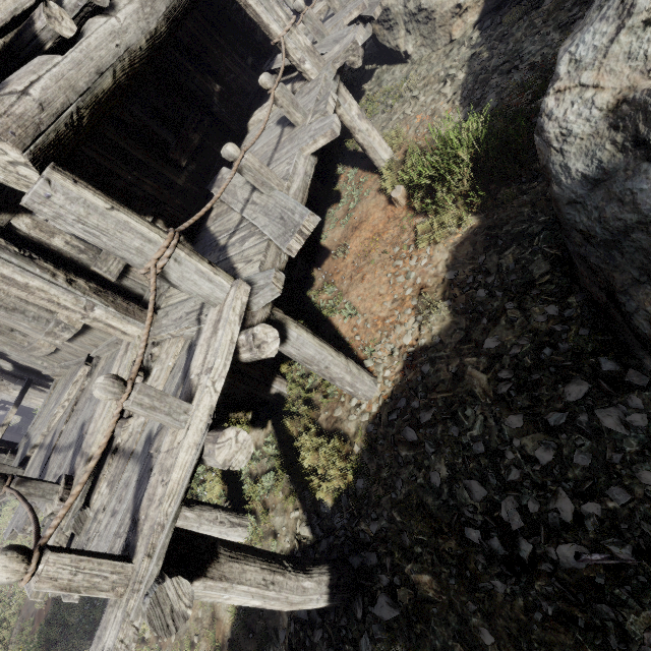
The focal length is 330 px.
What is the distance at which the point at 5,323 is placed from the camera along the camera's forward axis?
5.84 meters

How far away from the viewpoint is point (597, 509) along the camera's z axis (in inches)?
104

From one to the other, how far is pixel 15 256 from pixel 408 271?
5045mm

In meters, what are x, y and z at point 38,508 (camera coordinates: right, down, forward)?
(-4.02, 2.56, 4.56)

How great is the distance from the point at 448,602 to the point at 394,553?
66 cm

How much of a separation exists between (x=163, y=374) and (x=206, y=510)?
232 centimetres

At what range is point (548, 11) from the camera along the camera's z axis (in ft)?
17.9

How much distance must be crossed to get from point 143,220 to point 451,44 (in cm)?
794

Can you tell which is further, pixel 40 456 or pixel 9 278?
pixel 40 456

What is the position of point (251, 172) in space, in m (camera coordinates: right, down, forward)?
(-0.88, -1.82, 3.87)

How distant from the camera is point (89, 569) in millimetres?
2137

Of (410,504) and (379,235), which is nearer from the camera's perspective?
(410,504)

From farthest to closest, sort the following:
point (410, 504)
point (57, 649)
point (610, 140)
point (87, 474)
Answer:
point (57, 649)
point (410, 504)
point (610, 140)
point (87, 474)

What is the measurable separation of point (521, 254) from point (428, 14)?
6.44 meters

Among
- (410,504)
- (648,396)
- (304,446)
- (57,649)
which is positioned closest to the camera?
(648,396)

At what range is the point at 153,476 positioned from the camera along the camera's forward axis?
272cm

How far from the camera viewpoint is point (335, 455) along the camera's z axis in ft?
14.7

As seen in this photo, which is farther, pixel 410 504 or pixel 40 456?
pixel 40 456

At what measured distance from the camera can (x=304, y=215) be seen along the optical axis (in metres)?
3.26

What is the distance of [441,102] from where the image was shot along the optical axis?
6438 millimetres

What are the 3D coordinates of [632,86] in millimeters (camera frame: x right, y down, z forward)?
(2240, -1742, 2377)

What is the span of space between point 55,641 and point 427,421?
10.9 meters

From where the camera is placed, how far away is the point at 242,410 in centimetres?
673
